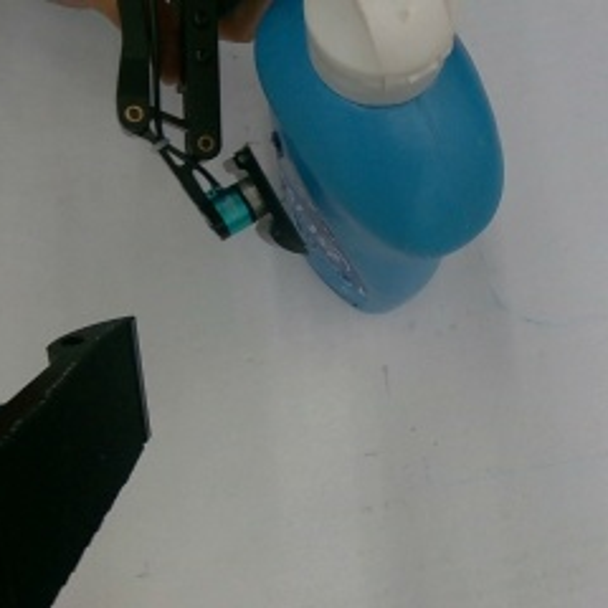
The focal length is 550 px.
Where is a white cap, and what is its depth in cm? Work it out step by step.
Location: (381, 41)
Endpoints: (310, 53), (449, 53)
Span in pixels = 449 - 310 = 139 px
Real span: about 3.0 cm
Distance from the camera = focal length * real span / span in pixels = 550 * 3.0 / 139 = 11.9 cm
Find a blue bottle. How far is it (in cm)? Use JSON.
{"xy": [368, 82], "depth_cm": 11.8}
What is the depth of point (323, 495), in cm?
28.1
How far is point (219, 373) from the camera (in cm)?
28.8
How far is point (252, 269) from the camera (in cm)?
29.6
